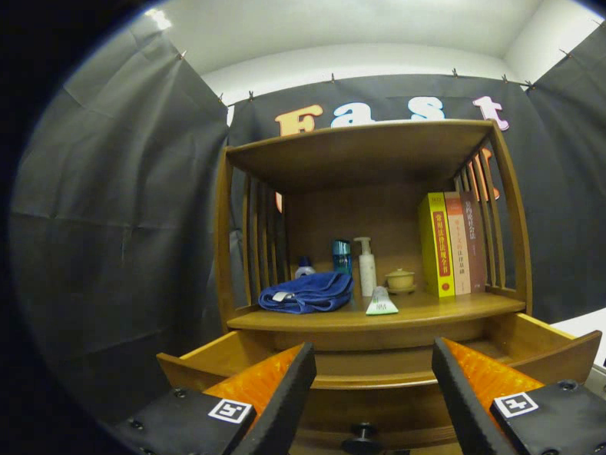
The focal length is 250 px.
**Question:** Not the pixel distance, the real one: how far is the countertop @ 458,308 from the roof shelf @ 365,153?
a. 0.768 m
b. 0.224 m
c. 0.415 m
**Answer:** c.

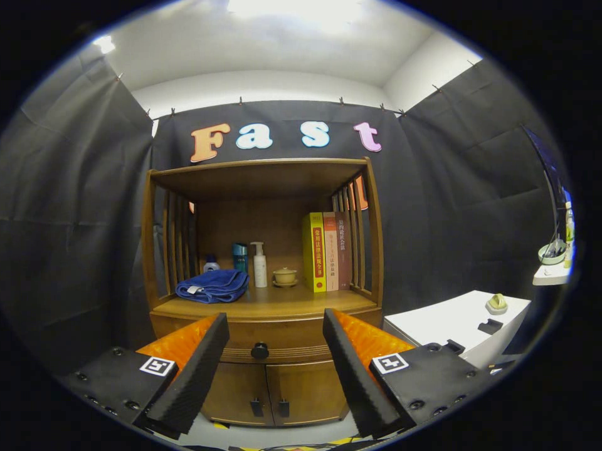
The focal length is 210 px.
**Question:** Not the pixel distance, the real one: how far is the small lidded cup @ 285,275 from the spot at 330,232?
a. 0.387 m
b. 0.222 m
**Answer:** b.

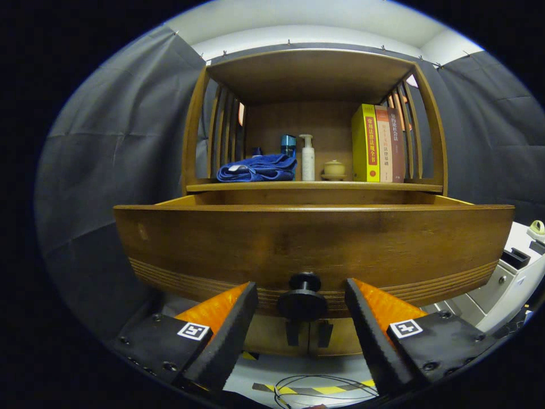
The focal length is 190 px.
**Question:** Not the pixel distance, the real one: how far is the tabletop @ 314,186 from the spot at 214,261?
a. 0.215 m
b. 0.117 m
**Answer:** a.

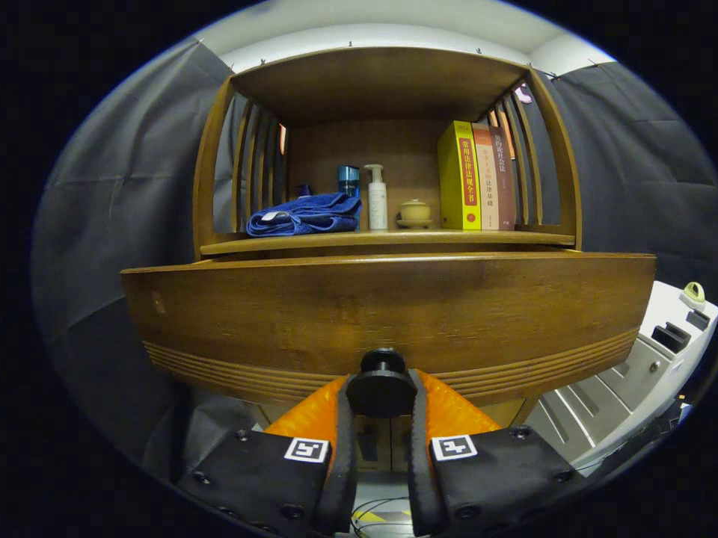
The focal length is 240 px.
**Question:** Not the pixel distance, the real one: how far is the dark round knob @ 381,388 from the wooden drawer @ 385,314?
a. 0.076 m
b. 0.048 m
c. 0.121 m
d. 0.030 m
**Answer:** b.

